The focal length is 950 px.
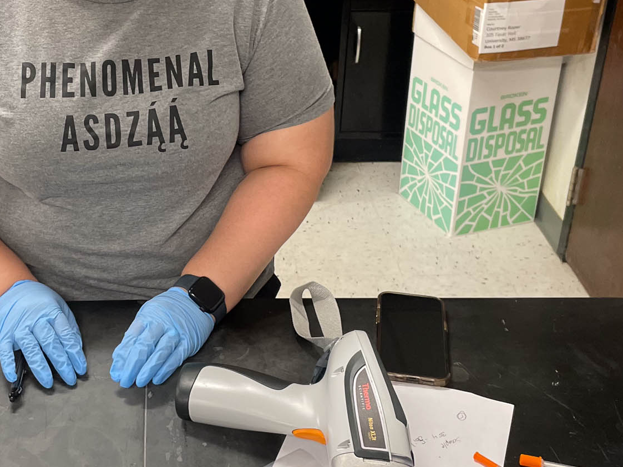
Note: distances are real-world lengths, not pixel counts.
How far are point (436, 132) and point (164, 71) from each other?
179cm

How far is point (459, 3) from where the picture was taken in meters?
2.61

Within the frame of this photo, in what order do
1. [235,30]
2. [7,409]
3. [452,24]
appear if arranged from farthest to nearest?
[452,24] → [235,30] → [7,409]

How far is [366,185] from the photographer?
3294mm

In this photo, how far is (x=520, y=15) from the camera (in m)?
2.54

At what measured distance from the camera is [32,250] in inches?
54.1

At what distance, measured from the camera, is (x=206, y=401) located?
109cm

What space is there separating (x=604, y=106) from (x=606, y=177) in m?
0.20

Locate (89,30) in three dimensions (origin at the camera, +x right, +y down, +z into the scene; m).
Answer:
(-0.30, -0.28, 1.24)

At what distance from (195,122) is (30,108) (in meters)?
0.23

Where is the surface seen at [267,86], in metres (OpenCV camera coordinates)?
(-0.06, -0.21, 1.35)

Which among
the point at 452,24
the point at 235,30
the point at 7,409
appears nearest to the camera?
the point at 7,409

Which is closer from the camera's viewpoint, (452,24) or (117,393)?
(117,393)

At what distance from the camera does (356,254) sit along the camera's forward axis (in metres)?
2.91

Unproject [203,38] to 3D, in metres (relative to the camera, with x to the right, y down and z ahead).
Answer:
(-0.15, -0.27, 1.29)

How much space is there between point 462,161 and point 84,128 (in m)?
1.79

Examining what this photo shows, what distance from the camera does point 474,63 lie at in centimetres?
268

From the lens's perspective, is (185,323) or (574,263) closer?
(185,323)

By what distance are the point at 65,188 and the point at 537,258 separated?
198cm

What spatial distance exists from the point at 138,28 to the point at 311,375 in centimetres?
52

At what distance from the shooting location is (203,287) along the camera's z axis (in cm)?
128

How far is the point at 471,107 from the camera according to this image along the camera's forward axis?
109 inches

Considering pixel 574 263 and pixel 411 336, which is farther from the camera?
pixel 574 263
